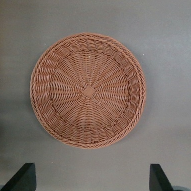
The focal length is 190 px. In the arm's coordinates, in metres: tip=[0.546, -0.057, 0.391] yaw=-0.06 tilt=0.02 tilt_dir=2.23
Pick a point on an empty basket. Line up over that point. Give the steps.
Empty basket: at (87, 90)
Spot straight below the gripper: (105, 102)
Gap right in the picture ~ -0.046 m
Gap up in the picture ~ 0.035 m
Picture right, in the arm's axes = (cos(yaw), sin(yaw)) = (cos(-0.06), sin(-0.06)) = (0.998, -0.060)
Picture up, in the arm's axes = (-sin(yaw), cos(yaw)) = (0.060, 0.998)
Move = gap right * picture right + gap up * picture up = -0.046 * (0.998, -0.060) + 0.035 * (0.060, 0.998) = (-0.044, 0.038) m
Target = tip + move = (0.546, -0.057) + (-0.044, 0.038) = (0.502, -0.019) m
Length of the move = sqrt((-0.044)**2 + 0.038**2) = 0.058 m
Lined up before the move (within 0.02 m)? 0.058 >= 0.02, so no
